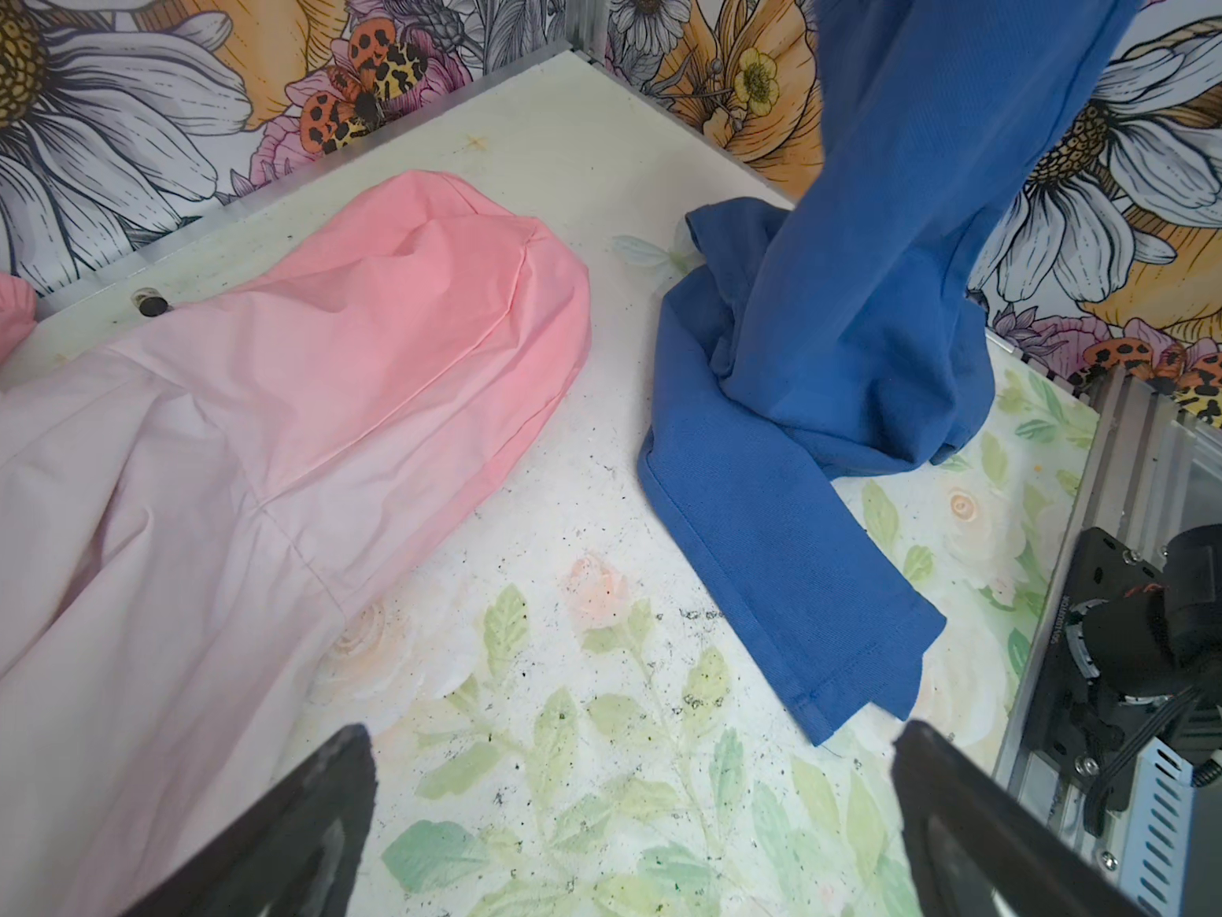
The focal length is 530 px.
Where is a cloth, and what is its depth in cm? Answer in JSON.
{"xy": [821, 345], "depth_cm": 34.9}
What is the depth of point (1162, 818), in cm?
35.9
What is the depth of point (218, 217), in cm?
46.6
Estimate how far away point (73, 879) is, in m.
0.231
